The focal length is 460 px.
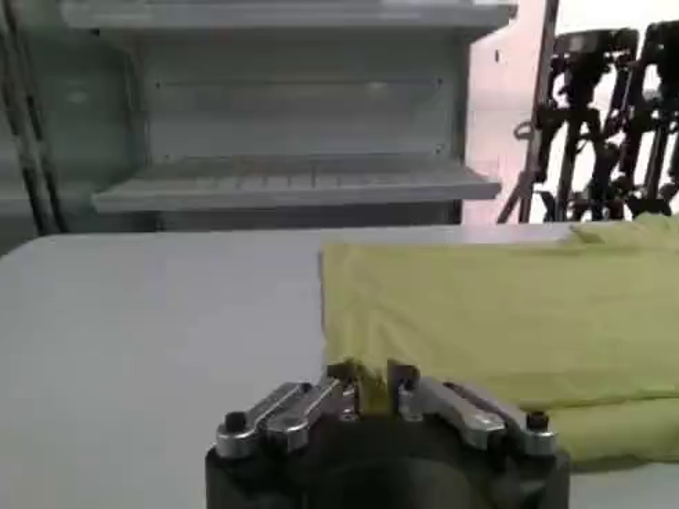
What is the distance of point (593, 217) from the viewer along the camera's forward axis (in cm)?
113.9

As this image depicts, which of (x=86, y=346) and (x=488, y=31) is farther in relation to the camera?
(x=488, y=31)

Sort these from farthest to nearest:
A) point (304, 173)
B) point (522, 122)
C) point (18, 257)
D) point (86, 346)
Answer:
point (522, 122) > point (304, 173) > point (18, 257) > point (86, 346)

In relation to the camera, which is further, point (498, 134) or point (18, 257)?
point (498, 134)

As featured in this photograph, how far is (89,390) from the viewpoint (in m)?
0.269

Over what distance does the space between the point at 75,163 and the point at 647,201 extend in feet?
4.562

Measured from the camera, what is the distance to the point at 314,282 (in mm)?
408

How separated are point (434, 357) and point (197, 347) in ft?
0.524

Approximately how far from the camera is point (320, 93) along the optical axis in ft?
4.183

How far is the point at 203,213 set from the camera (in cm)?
133.1

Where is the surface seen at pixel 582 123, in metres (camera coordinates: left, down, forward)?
(-0.604, -0.324, 1.123)

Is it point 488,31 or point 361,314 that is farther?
point 488,31

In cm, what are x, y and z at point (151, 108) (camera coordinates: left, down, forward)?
(51.7, -40.1, 126.1)

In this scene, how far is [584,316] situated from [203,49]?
3.912 ft

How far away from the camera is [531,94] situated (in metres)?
1.369

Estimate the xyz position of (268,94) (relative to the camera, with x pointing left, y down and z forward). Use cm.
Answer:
(19.5, -44.0, 126.6)

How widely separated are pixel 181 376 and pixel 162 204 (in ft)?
2.577

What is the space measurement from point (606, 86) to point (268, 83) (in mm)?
879

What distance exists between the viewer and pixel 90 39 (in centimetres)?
102.8

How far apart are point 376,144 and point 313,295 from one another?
40.23 inches

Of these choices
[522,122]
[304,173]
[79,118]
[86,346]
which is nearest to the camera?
[86,346]

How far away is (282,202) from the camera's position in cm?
100.9

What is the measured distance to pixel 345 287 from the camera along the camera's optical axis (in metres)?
0.394
